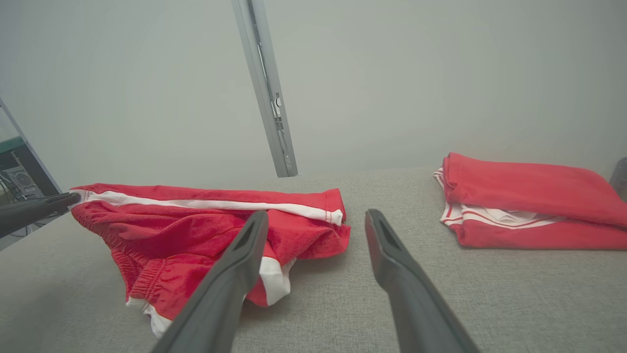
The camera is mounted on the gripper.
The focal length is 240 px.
The picture puts pixel [264, 282] at a depth of 7.9 in.
The camera sees pixel [573, 270] at a depth of 8.1 in.
As far as I can tell, pixel [387, 284] is 3.1 in from the camera.
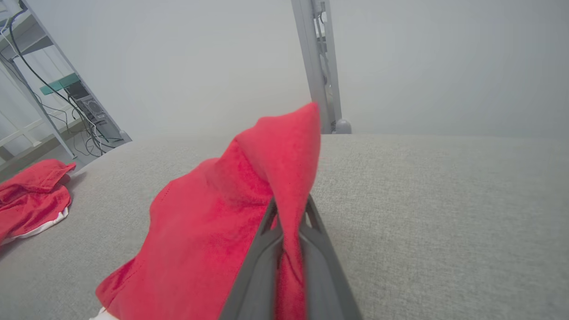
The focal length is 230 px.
The picture puts pixel [496, 281] at a depth of 4.9 in.
The camera sees pixel [528, 217] at a depth of 6.1 in.
As far as I can tell, pixel [475, 125] is 19.1 in from the camera.
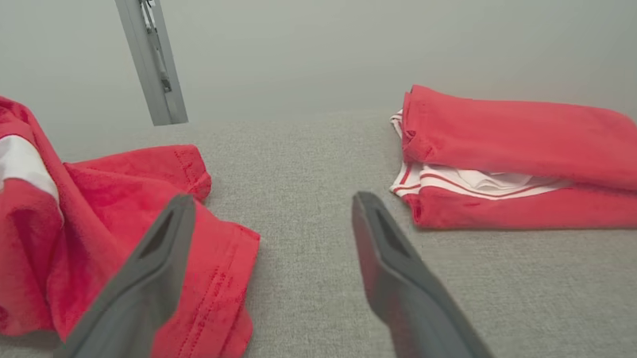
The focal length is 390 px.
The picture puts pixel [461, 281] at a depth of 9.3 in.
The camera sees pixel [153, 72] at a depth of 28.0 in.
As far as I can tell, pixel [333, 337] is 8.1 in from the camera.
